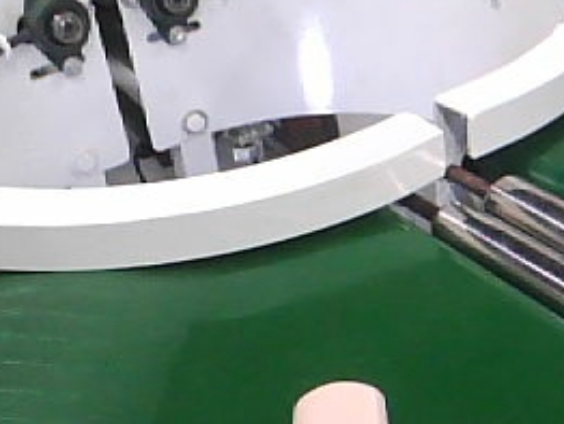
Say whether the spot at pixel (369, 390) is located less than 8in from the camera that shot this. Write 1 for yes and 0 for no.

0

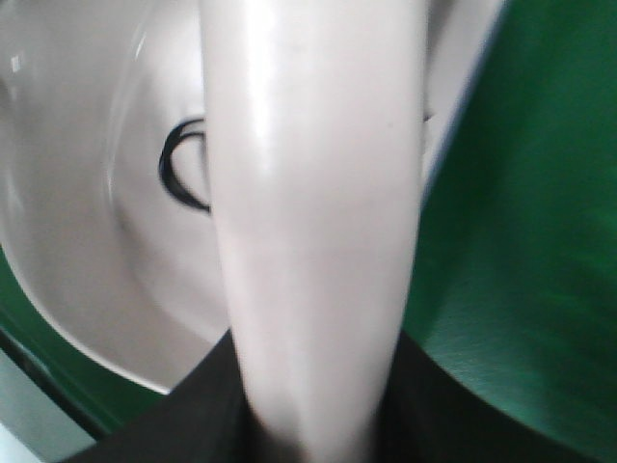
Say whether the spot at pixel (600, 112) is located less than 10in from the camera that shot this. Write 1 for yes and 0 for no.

1

